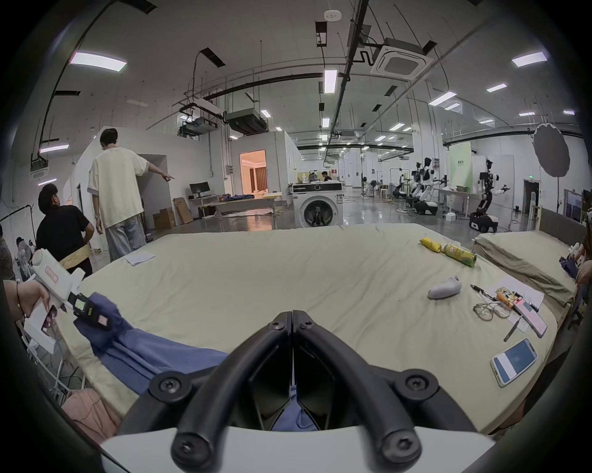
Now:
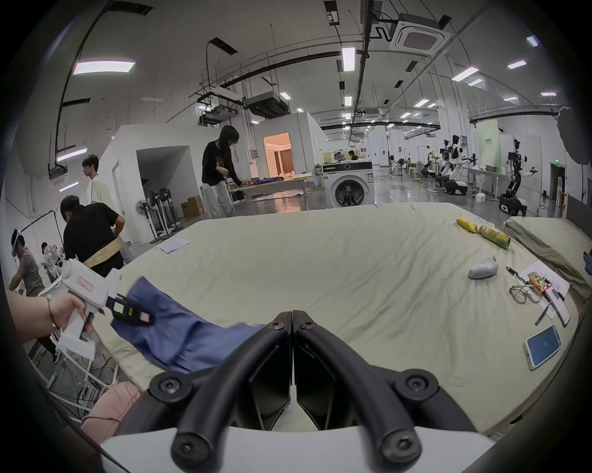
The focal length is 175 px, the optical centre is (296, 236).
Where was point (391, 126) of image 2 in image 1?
[366, 148]
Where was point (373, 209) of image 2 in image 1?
[337, 231]
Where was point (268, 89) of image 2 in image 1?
[250, 106]
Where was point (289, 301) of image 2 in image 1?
[241, 320]
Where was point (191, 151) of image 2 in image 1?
[167, 161]
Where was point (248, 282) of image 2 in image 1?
[205, 300]
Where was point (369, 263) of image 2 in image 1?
[324, 284]
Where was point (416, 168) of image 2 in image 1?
[388, 189]
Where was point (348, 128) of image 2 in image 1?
[324, 149]
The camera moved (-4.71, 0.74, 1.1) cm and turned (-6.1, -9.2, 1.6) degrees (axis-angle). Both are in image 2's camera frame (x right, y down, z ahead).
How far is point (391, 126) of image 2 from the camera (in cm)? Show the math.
In image 1: (366, 148)
Lens distortion: too large to triangulate
Estimated depth ≈ 629.0 cm
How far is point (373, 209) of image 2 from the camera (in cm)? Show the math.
In image 1: (337, 231)
Lens distortion: small
Corrected for the turn = (337, 231) rotated by (6.1, 9.2, -1.6) degrees = (368, 210)
Parallax in x = 368 - 373 = -5 px, too small to triangulate
Estimated depth ≈ 94.0 cm
